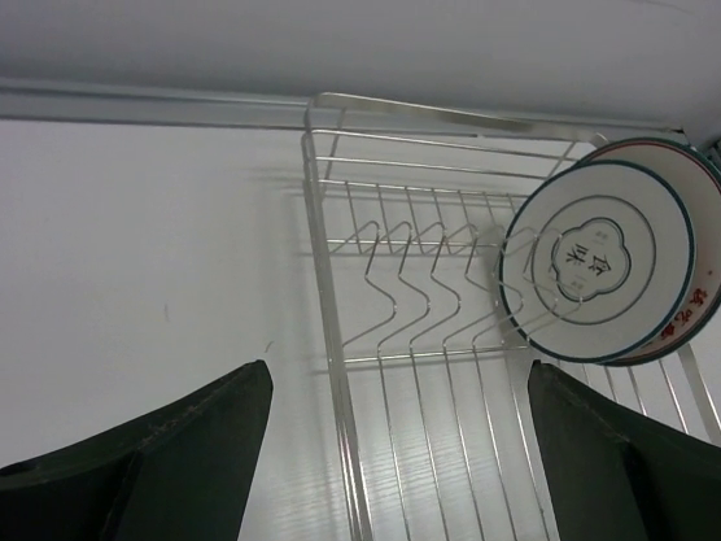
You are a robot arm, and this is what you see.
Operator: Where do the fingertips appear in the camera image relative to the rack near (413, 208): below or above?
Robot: below
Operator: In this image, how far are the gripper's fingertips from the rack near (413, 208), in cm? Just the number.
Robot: 39.2
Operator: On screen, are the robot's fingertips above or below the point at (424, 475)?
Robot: above
